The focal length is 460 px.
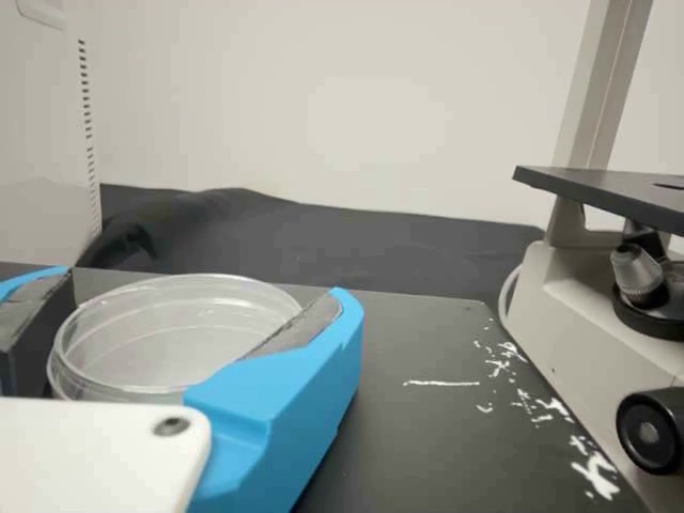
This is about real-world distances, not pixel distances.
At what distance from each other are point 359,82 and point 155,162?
0.454m

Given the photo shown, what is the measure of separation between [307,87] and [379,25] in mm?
175

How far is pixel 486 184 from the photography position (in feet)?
3.066

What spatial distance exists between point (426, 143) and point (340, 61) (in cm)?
23.1

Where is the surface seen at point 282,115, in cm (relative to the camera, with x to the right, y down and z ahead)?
(-12.0, -28.0, 93.5)

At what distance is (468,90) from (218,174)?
0.528m

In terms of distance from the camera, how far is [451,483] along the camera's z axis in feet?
0.333

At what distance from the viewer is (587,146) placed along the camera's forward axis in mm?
479

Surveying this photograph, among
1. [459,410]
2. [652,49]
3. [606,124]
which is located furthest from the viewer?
[652,49]

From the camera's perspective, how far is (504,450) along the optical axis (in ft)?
0.370

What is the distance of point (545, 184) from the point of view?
0.406m

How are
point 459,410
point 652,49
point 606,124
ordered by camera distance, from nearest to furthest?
point 459,410, point 606,124, point 652,49

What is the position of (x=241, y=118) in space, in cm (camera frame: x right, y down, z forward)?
(-20.5, -27.8, 94.2)

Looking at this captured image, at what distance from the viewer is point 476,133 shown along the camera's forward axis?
91.9cm

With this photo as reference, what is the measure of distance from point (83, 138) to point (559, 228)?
0.509 metres

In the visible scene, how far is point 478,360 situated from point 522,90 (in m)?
0.871

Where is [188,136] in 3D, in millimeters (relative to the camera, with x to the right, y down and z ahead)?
(-316, -245, 960)

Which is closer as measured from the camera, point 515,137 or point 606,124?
point 606,124

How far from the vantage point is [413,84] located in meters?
0.899

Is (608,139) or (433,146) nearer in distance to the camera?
(608,139)

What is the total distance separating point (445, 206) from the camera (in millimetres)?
935

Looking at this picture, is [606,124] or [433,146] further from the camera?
[433,146]

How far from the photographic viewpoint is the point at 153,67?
92.4cm
